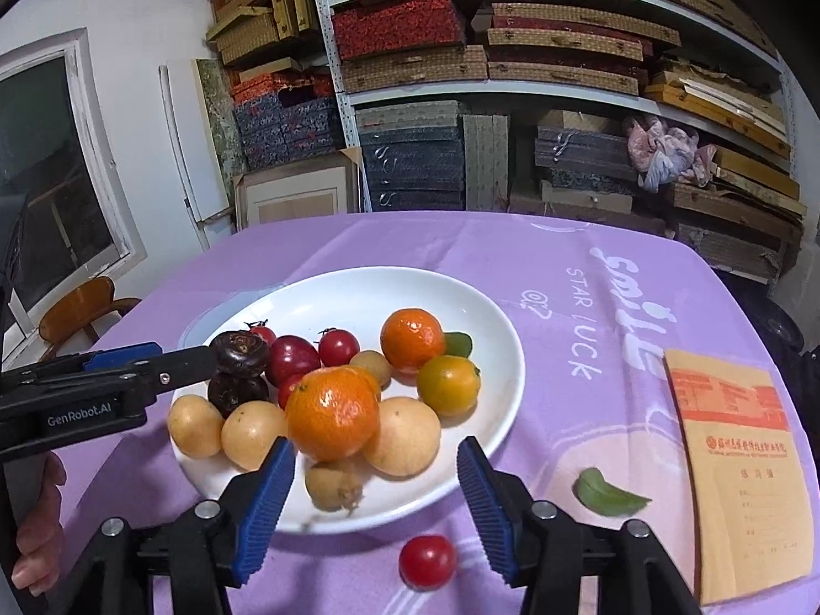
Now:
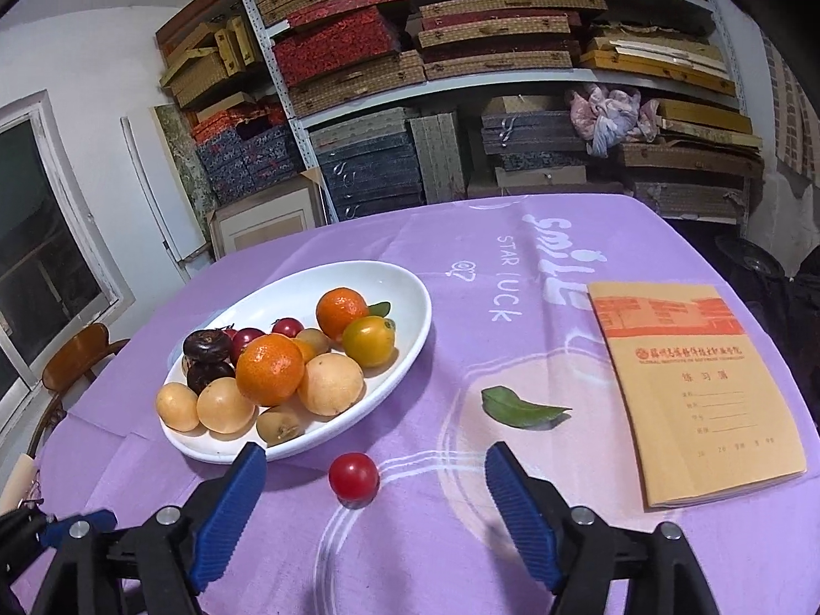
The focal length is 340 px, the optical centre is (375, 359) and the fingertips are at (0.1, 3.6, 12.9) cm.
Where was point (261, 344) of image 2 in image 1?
[328, 383]
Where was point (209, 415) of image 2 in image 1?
[239, 451]
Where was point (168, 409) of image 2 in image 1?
[184, 433]
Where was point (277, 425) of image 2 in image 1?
[337, 487]
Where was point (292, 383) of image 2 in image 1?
[362, 439]
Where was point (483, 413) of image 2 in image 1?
[571, 495]
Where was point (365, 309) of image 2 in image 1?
[442, 341]
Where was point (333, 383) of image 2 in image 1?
[409, 441]
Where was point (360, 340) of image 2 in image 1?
[444, 386]
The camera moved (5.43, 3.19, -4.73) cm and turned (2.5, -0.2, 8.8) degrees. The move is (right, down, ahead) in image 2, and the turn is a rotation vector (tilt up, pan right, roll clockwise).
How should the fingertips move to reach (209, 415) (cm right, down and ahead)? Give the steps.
Same point in image 1: (239, 451)
Lens distortion: large, but it mostly cancels out here
With the camera's turn undone = (239, 451) rotated by (-2.5, 0.2, -8.8) degrees = (255, 487)
Disparity in y = 487 - 415 = 72 px
Pixels from centre = 487 - 359 = 128 px
Depth = (focal length · move down - pixels from centre · move ahead) / disparity = (340 · 3.19 - 128 · (-4.73)) / 72 = (1084.6 - (-605.44)) / 72 = 1690.04 / 72 = 23.5 cm
Right of the camera ≈ -12.7 cm
Down from the camera ≈ 4.2 cm
From the fingertips = (right, down, depth) - fingertips = (-12.7, 4.2, 23.5) - (0.1, 3.6, 12.9) = (-12.8, 0.6, 10.6) cm
Between the fingers? no
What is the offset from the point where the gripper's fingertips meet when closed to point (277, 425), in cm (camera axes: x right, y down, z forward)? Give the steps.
Same point in image 1: (337, 487)
Lens distortion: small
With the camera's turn undone = (337, 487) rotated by (-2.5, 0.2, -8.8) degrees = (359, 508)
Disparity in y = 508 - 425 = 83 px
Pixels from centre = 508 - 359 = 149 px
Depth = (focal length · move down - pixels from centre · move ahead) / disparity = (340 · 3.19 - 149 · (-4.73)) / 83 = (1084.6 - (-704.77)) / 83 = 1789.37 / 83 = 21.6 cm
Right of the camera ≈ -6.5 cm
Down from the camera ≈ 4.4 cm
From the fingertips = (right, down, depth) - fingertips = (-6.5, 4.4, 21.6) - (0.1, 3.6, 12.9) = (-6.6, 0.8, 8.7) cm
Between the fingers? no
